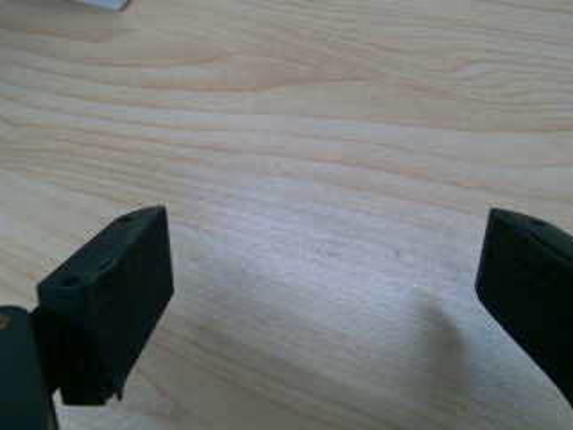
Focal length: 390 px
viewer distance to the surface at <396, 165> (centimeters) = 13.7
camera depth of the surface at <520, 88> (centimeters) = 15.4
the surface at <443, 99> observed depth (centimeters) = 15.2
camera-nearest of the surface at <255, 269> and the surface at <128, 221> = surface at <128, 221>
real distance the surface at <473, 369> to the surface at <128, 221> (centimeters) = 9.6
